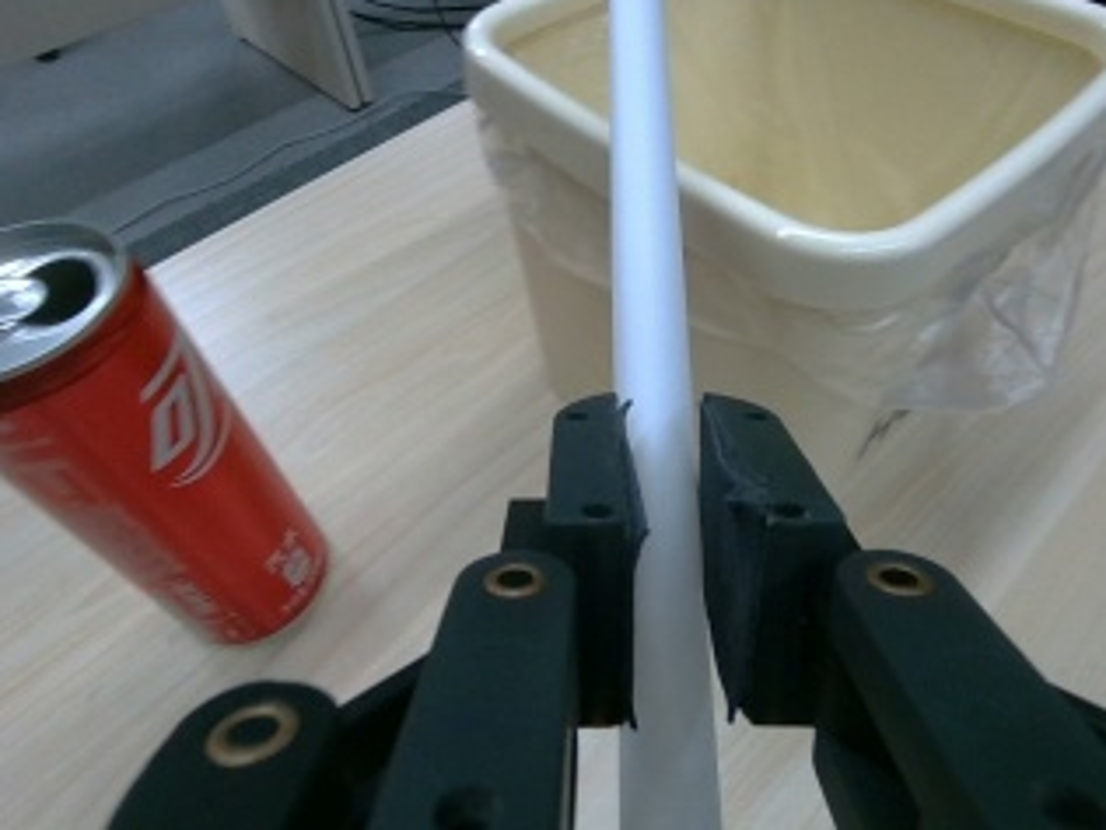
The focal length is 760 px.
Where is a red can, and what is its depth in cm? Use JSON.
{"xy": [33, 348], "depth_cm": 16.3}
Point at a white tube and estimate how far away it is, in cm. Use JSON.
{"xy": [670, 782], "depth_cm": 8.3}
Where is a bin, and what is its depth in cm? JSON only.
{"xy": [897, 117], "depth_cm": 29.3}
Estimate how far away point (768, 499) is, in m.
0.079
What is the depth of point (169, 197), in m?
1.507
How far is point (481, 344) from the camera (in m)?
0.355
